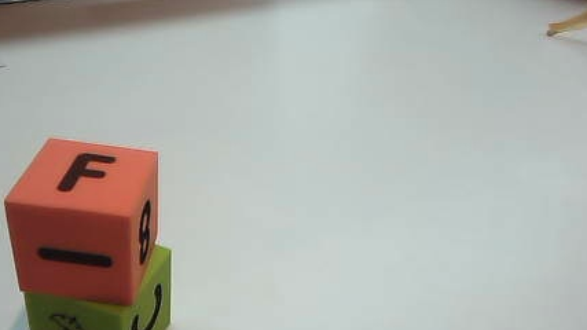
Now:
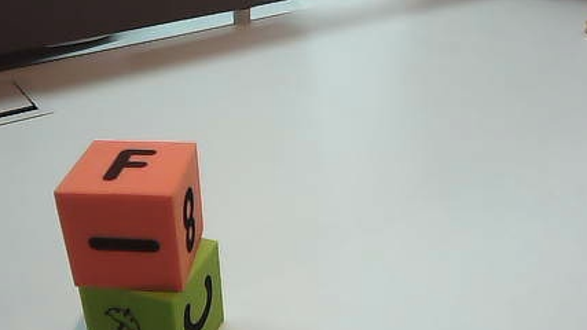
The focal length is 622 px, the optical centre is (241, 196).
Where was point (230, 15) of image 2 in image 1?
out of view
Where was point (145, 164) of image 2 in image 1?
[102, 174]
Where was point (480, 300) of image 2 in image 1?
[421, 319]
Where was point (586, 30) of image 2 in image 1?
[548, 33]
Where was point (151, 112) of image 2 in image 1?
[109, 77]
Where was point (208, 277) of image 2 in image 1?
[158, 285]
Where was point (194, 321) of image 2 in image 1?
[141, 329]
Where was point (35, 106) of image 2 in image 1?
out of view
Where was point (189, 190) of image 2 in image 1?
[146, 203]
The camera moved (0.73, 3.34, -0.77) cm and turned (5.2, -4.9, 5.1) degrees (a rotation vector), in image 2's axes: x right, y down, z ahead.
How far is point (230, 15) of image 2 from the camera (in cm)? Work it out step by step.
Match in image 1: out of view, so can't triangulate
Depth ≈ 87.9 cm
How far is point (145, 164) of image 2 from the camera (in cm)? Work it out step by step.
Match in image 1: (102, 174)
Lens distortion: small
Without the rotation = (102, 174) rotated by (-5.2, 4.9, -5.1) degrees = (158, 240)
Disparity in y = 240 − 164 = 76 px
Pixels from centre = 240 − 196 = 44 px
Depth = (focal length × move down − pixels from centre × move ahead) ÷ disparity = (622 × 3.34 − 44 × (-0.77)) ÷ 76 = (2077.48 − (-33.88)) ÷ 76 = 2111.36 ÷ 76 = 27.8 cm
